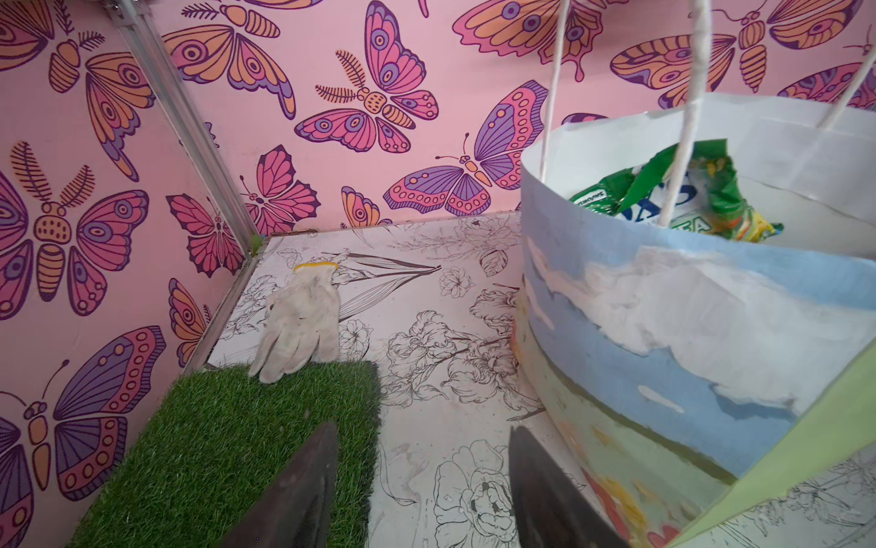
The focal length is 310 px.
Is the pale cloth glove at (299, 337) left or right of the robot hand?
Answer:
Left.
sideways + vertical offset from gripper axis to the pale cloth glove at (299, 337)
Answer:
Left by 6.9 inches / down by 7.6 inches.
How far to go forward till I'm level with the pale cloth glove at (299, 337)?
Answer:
11.3 inches.
